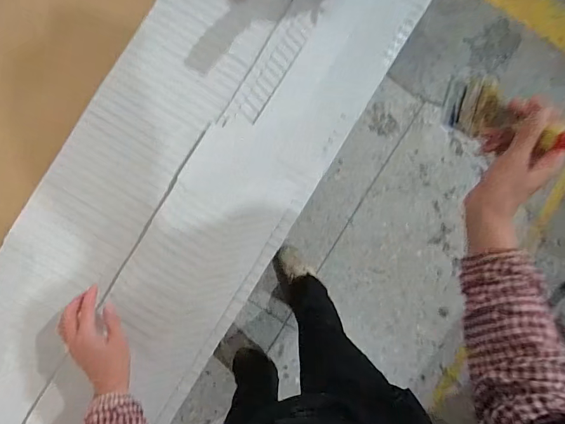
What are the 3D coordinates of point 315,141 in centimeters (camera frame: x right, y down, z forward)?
(5.0, -11.0, 59.9)

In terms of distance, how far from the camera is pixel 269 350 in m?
1.292

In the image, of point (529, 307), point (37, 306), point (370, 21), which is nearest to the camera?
point (529, 307)

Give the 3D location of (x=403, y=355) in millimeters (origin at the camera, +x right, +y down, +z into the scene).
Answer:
(433, 520, 1334)

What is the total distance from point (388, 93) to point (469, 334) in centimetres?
115.9

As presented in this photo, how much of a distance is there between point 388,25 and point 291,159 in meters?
0.275

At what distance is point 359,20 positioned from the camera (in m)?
0.629

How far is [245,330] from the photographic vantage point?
128.7 cm

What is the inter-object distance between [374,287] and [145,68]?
1.085 metres

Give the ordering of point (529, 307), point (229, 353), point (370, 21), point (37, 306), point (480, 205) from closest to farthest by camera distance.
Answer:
1. point (529, 307)
2. point (480, 205)
3. point (37, 306)
4. point (370, 21)
5. point (229, 353)

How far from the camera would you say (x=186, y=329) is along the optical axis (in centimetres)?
56.3

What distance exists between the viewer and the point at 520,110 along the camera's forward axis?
0.438m

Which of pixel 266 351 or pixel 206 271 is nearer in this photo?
pixel 206 271

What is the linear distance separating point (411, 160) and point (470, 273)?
1092mm

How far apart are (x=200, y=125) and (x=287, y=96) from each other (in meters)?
0.146

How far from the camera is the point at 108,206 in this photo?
0.570m

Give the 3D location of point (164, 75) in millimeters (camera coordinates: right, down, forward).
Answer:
(-189, -215, 589)

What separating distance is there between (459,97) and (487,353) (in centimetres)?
32.4

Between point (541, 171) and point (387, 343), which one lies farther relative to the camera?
point (387, 343)

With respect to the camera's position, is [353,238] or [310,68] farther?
[353,238]

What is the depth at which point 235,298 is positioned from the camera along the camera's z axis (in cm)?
56.5

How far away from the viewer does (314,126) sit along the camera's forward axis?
23.77 inches

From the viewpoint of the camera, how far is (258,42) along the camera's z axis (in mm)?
607
